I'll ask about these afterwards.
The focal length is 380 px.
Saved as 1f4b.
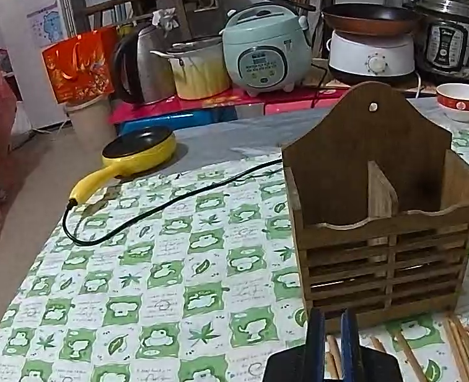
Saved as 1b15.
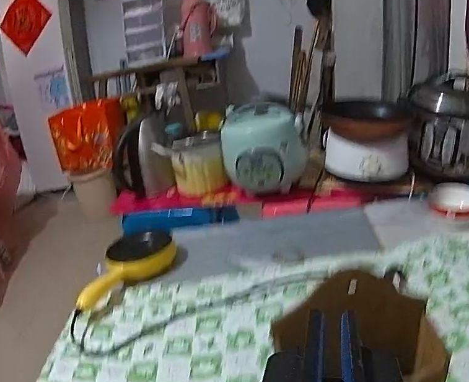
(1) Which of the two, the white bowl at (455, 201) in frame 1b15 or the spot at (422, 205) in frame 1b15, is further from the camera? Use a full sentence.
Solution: The spot at (422, 205) in frame 1b15 is the more distant one.
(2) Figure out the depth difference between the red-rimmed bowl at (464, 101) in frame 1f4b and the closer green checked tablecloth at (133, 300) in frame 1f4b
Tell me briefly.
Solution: Just about 0.232 metres.
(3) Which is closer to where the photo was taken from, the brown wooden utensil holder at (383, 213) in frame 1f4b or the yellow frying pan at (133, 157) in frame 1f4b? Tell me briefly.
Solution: The brown wooden utensil holder.
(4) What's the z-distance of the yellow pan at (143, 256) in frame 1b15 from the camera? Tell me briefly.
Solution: The depth is 0.721 metres.
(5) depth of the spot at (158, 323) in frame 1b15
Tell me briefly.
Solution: It's roughly 0.570 metres from the lens.
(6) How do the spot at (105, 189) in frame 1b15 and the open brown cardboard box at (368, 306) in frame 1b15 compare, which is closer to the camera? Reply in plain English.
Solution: The open brown cardboard box at (368, 306) in frame 1b15, I think.
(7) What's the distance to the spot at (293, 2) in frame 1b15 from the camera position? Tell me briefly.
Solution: Somewhere near 2.178 metres.
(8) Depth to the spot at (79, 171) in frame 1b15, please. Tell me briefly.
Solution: 1.996 metres from the camera.
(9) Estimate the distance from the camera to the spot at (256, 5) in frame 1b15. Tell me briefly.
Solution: Its depth is about 2.211 metres.
